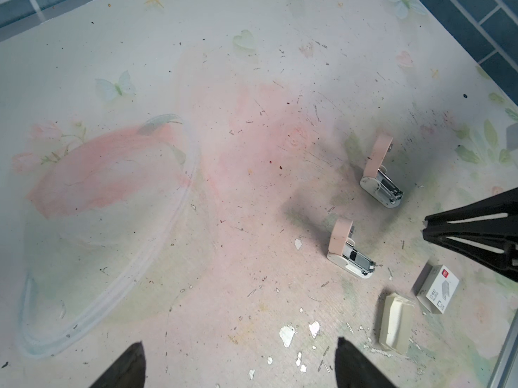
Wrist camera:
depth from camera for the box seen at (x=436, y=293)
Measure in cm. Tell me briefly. The distance from the camera to the box seen at (x=436, y=293) is 31.3 centimetres.
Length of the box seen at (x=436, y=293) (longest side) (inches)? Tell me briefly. The physical length of the box seen at (x=436, y=293) comes to roughly 2.4 inches.
